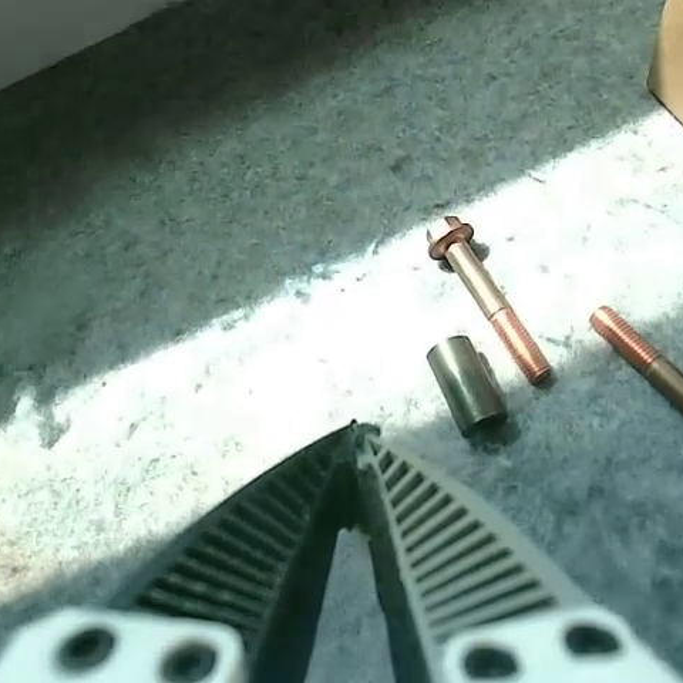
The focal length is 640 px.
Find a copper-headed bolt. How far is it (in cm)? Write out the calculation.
Position in the image: (451, 238)
Endpoints: (441, 225), (529, 381)
Size in pixels = √((529 - 441)² + (381 - 225)²) = 179 px
Actual size ≈ 6.9 cm
Distance = focal length · actual size / size in pixels = 640 · 6.9 / 179 = 24.7 cm
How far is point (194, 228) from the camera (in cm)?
29.8
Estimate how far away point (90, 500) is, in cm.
25.2
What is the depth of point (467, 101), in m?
0.297
